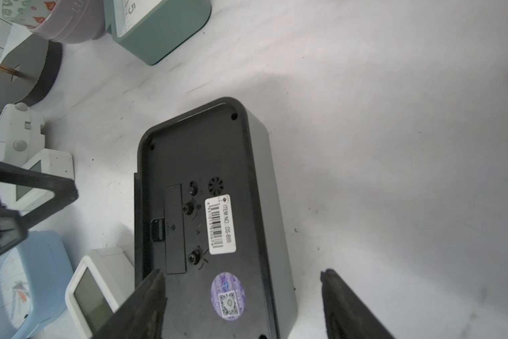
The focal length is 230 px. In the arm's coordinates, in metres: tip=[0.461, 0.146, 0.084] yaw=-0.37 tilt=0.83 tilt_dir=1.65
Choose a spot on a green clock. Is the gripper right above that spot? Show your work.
Green clock: at (156, 3)
Going straight down, the gripper lands at: (272, 266)
Gap right in the picture: about -0.106 m
Gap up in the picture: about 0.206 m
Picture right, in the arm's axes = (cos(yaw), sin(yaw)) = (cos(-0.37), sin(-0.37)) = (0.932, -0.362)
Picture up, in the arm's axes = (-sin(yaw), cos(yaw)) = (0.362, 0.932)
Move = gap right * picture right + gap up * picture up = -0.106 * (0.932, -0.362) + 0.206 * (0.362, 0.932) = (-0.024, 0.230) m
Goal = tip + move = (0.461, 0.146) + (-0.024, 0.230) = (0.437, 0.376) m
Distance to move = sqrt((-0.024)^2 + 0.230^2) = 0.231 m
Lined up (within 0.02 m)? 0.231 >= 0.02, so no
